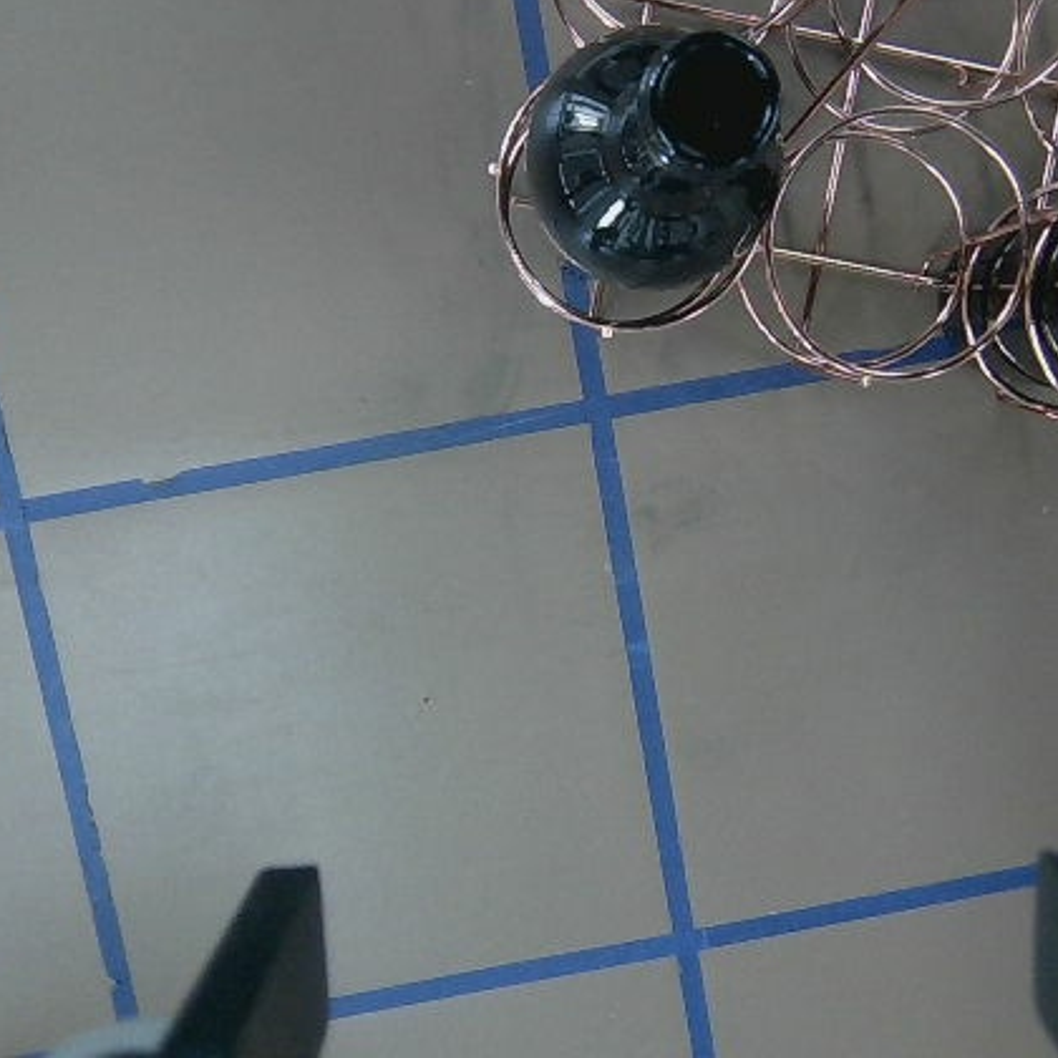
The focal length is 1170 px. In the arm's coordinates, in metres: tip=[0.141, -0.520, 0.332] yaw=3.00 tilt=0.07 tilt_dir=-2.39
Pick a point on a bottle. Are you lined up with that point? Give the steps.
Bottle: pixel (656, 132)
Where the gripper would land: (580, 549)
Offset right in the picture ≈ 0.009 m
Offset up in the picture ≈ 0.116 m
Picture right, in the arm's axes = (cos(yaw), sin(yaw)) = (cos(3.00), sin(3.00)) = (-0.990, 0.141)
Picture up, in the arm's axes = (-sin(yaw), cos(yaw)) = (-0.141, -0.990)
Move = offset right * picture right + offset up * picture up = 0.009 * (-0.990, 0.141) + 0.116 * (-0.141, -0.990) = (-0.025, -0.114) m
Target = tip + move = (0.141, -0.520) + (-0.025, -0.114) = (0.116, -0.634) m
Distance to move = sqrt((-0.025)^2 + (-0.114)^2) = 0.117 m
Lined up (within 0.02 m)? 0.117 >= 0.02, so no
